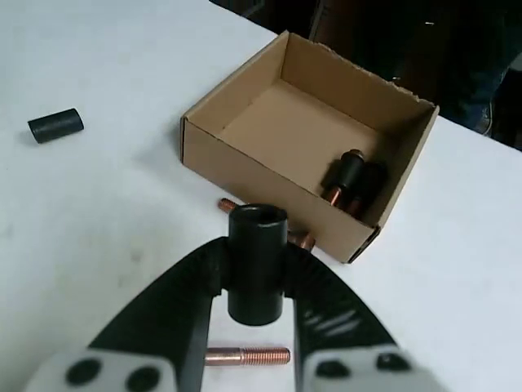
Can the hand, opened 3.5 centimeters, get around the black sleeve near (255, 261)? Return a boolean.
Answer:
True
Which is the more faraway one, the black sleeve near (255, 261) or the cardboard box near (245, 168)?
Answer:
The cardboard box.
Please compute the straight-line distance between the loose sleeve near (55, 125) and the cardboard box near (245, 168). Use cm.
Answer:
14.7 centimeters.
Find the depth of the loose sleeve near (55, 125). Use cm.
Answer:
27.4 centimeters.
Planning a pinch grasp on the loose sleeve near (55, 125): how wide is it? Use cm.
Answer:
1.7 centimeters.
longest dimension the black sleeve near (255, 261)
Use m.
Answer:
0.041 meters.
